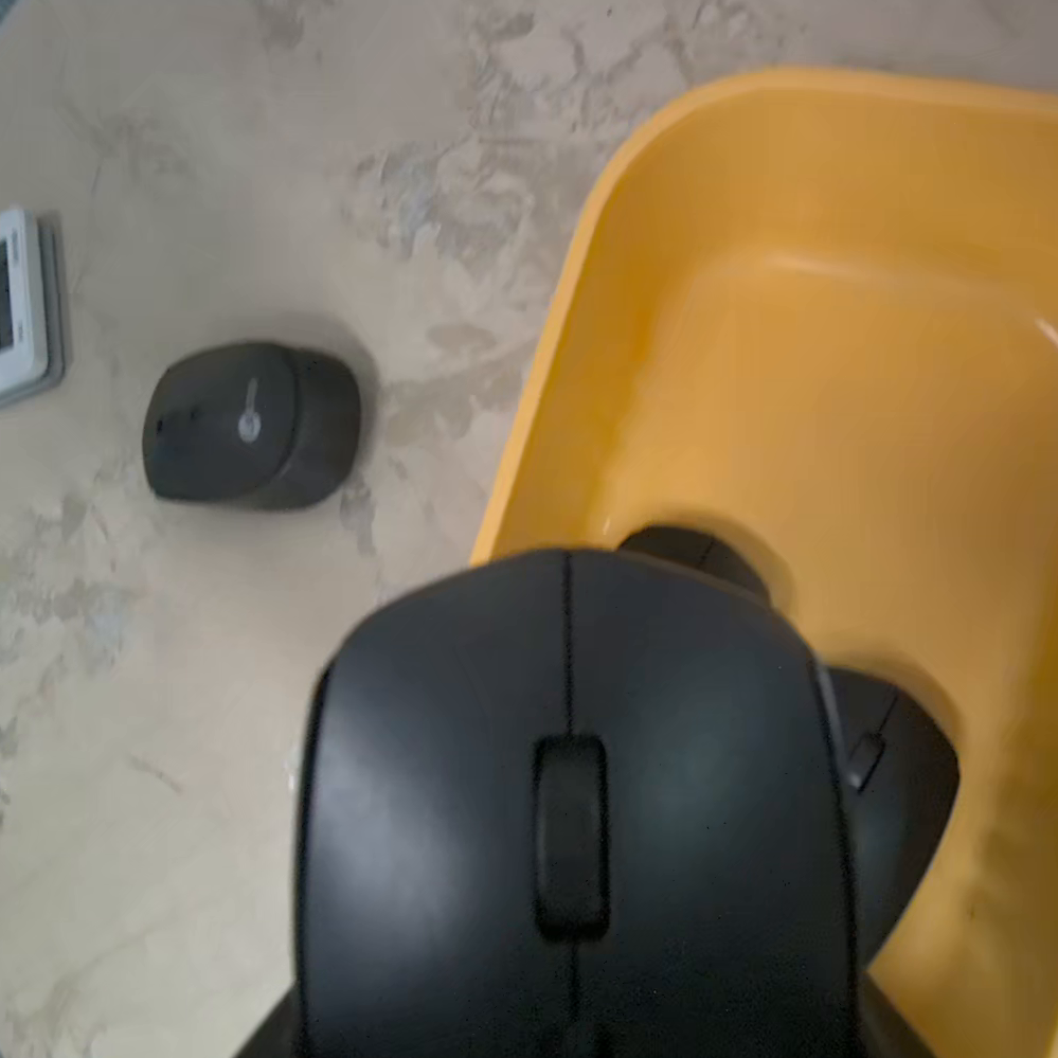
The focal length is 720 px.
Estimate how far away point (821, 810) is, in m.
0.071
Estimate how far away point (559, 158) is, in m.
0.277
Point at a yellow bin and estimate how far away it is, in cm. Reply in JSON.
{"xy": [908, 348], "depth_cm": 23.3}
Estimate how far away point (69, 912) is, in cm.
29.3
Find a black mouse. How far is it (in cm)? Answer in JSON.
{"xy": [251, 432], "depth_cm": 26.1}
